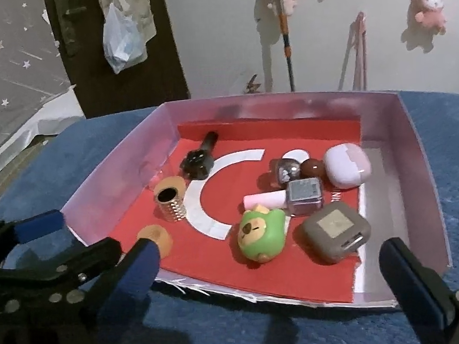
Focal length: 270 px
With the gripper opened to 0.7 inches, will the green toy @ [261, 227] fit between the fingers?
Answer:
no
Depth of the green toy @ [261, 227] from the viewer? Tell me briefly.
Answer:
The range from the camera to the green toy @ [261, 227] is 8.0 inches.
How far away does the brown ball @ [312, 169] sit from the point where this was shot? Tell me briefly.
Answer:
In this image, the depth of the brown ball @ [312, 169] is roughly 10.5 inches.
